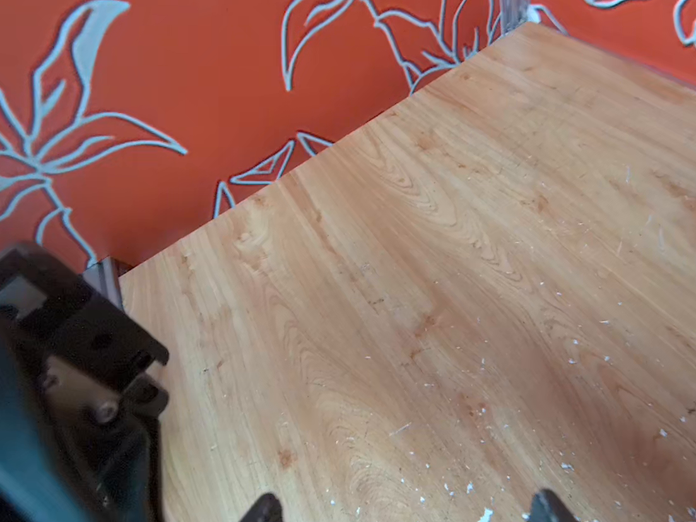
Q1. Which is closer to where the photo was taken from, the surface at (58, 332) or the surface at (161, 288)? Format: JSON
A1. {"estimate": "surface at (58, 332)"}

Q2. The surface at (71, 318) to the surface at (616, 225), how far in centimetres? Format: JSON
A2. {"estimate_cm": 43.9}

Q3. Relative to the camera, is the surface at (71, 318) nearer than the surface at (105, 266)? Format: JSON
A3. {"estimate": true}

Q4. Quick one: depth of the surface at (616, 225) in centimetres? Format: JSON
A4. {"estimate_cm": 39.7}

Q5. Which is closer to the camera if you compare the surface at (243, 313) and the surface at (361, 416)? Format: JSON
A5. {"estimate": "surface at (361, 416)"}

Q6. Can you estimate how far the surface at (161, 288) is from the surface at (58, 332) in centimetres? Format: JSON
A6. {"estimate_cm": 44.3}

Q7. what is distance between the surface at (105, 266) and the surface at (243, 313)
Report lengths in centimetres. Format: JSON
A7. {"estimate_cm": 26.5}

